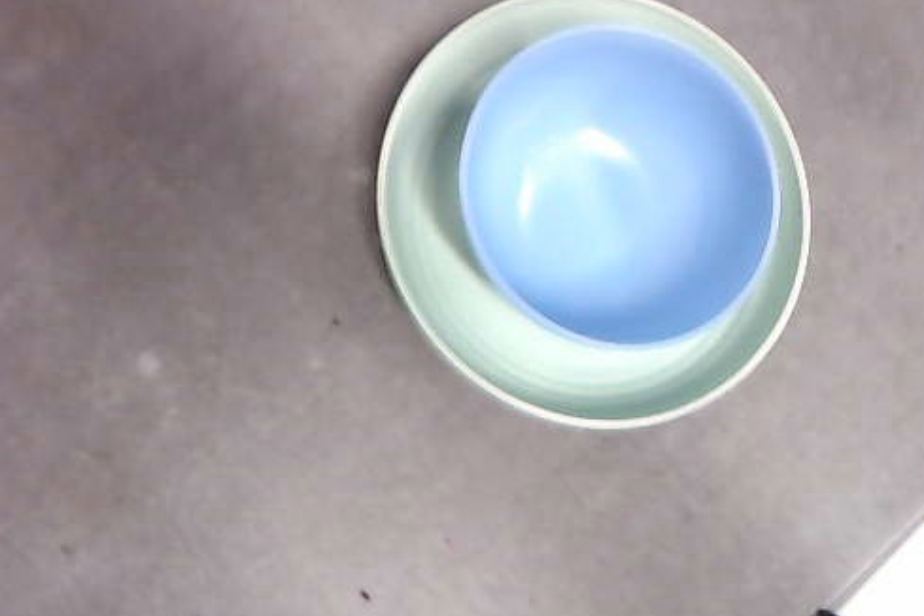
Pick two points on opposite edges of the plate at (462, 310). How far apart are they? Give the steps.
Physical span ≈ 20.4 cm
Edges: (376, 208), (809, 208)
Apparent span = 809 − 376 = 433 px
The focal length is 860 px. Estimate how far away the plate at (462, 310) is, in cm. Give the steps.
Depth = focal length × physical span ÷ apparent span = 860 × 20.4 ÷ 433 = 40.5 cm
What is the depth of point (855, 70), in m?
0.443
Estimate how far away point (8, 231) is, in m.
0.367
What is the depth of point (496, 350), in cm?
39.0
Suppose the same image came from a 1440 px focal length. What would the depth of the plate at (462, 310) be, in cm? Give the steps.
Depth = focal length × physical span ÷ apparent span = 1440 × 20.4 ÷ 433 = 67.8 cm
